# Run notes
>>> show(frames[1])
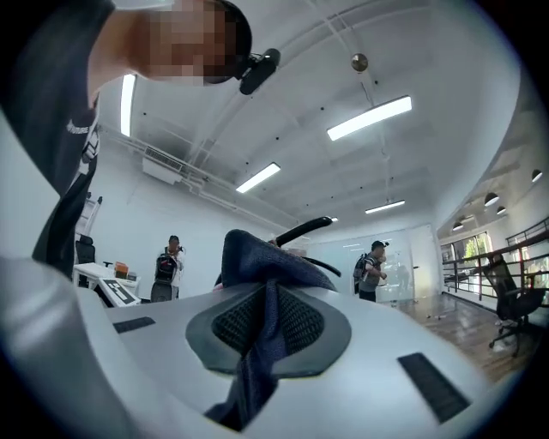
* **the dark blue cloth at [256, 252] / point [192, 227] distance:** 3.63 m
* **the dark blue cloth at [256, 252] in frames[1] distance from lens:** 0.11 m
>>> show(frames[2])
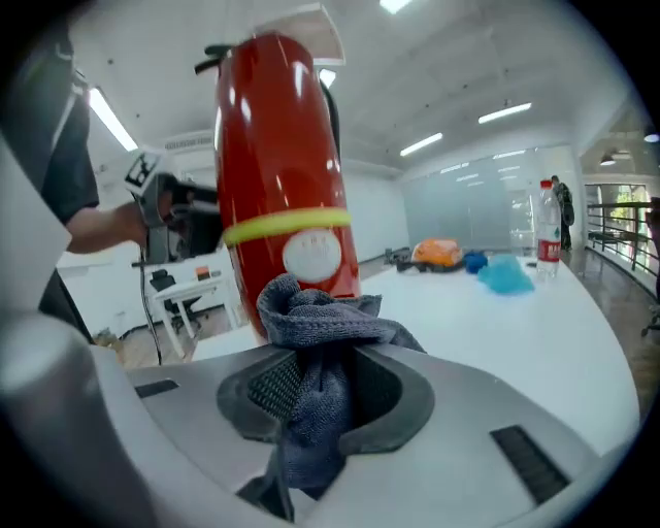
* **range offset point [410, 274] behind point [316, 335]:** 0.42 m
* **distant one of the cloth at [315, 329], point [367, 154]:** point [367, 154]
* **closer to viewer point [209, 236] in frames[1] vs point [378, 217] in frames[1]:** point [209, 236] in frames[1]
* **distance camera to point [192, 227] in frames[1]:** 3.08 m
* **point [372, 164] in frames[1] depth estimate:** 2.73 m
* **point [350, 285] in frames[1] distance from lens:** 3.74 m
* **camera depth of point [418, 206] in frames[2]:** 4.40 m
